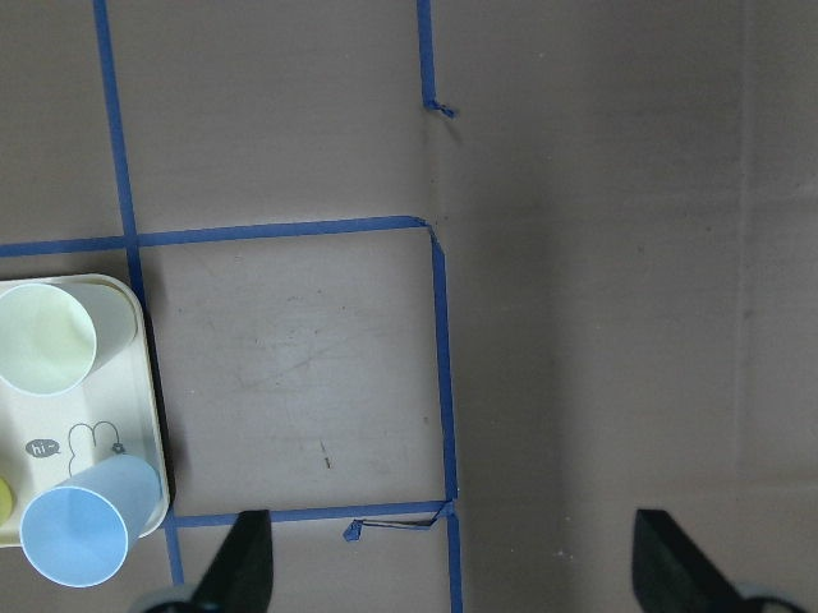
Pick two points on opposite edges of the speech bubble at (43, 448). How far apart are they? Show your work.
True size ≈ 2.8 cm
Endpoints: (26, 448), (59, 448)
Size in the image = 59 - 26 = 33 px
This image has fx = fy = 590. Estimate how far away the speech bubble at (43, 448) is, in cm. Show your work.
Depth = focal length × true size / size in the image = 590 × 2.8 / 33 = 50.1 cm
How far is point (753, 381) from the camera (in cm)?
48.4
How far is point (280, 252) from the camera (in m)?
0.467
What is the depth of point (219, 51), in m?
0.443
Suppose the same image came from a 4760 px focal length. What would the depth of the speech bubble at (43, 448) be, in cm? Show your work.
Depth = focal length × true size / size in the image = 4760 × 2.8 / 33 = 403.9 cm
